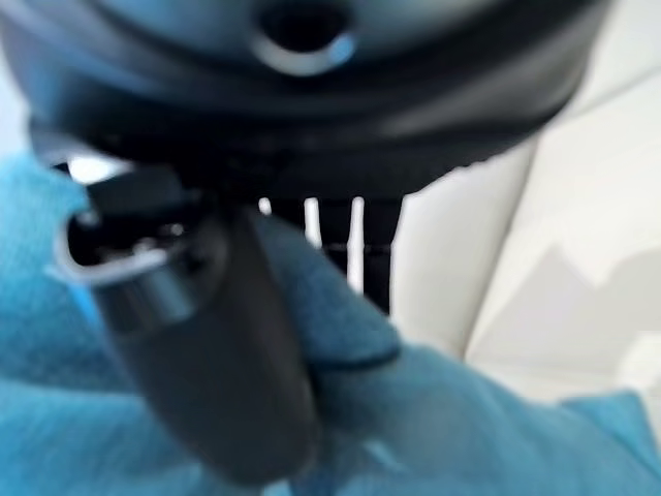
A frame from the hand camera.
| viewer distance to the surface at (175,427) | 7.4 centimetres |
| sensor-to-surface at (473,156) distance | 7.2 centimetres |
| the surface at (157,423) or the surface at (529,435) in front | the surface at (157,423) |
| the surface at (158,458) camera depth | 8.2 centimetres |
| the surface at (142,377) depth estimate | 6.9 centimetres |
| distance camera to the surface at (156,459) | 8.1 centimetres |
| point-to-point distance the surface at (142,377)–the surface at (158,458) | 2.9 centimetres |
